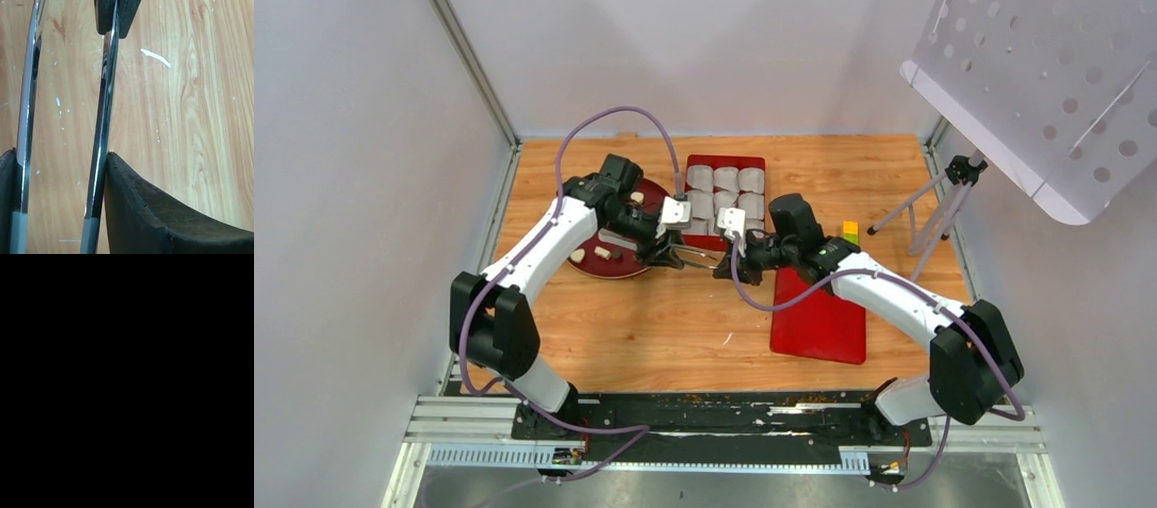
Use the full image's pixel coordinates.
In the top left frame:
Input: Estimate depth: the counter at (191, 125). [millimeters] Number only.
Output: 337
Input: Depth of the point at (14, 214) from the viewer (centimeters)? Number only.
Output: 12.3
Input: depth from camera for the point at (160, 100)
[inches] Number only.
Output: 13.1
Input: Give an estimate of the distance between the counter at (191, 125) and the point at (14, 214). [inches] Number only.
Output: 9.5
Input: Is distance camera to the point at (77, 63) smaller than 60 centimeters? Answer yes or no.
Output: Yes
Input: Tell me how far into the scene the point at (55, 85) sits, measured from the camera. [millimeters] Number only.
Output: 313
